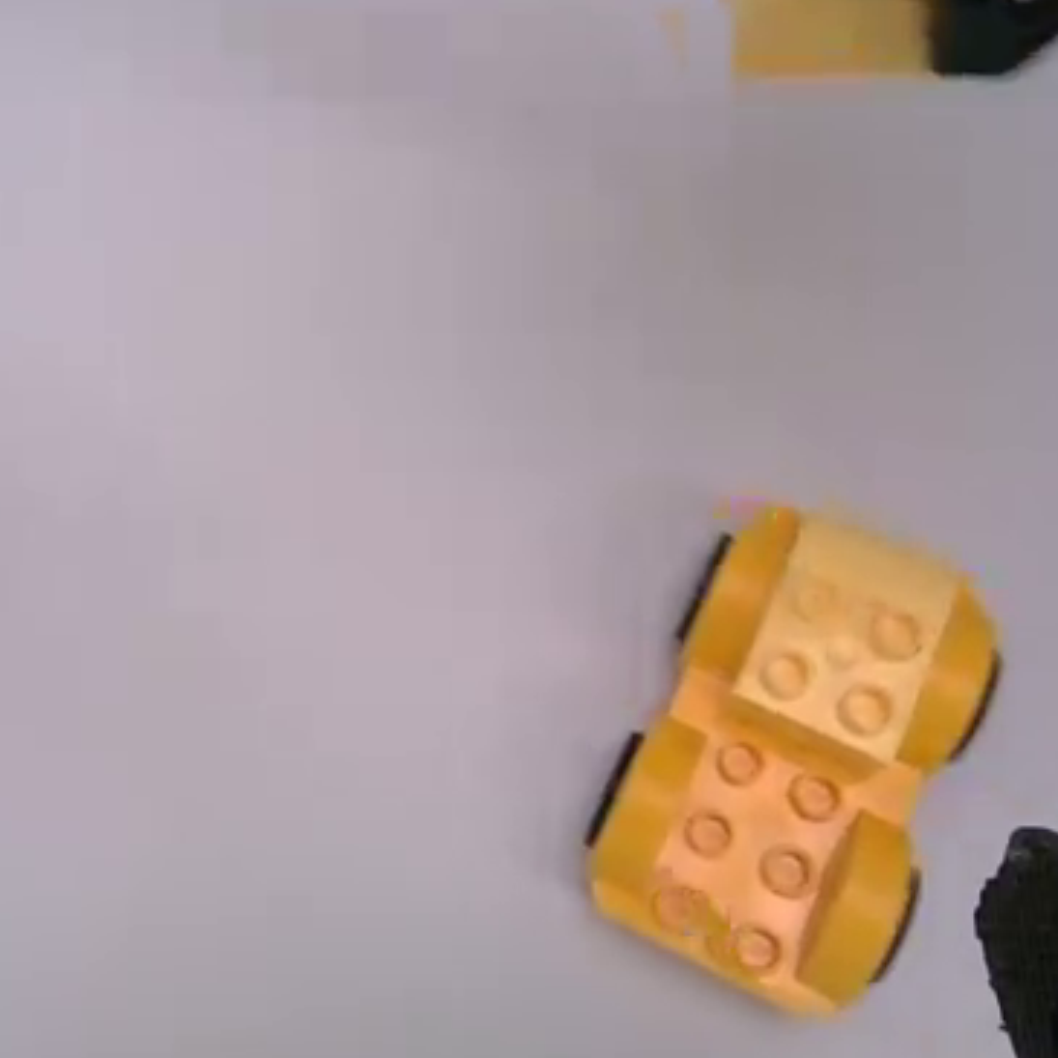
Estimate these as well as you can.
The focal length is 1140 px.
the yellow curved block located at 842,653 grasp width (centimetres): 5
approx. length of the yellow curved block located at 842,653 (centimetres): 9
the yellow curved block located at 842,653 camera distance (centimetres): 22
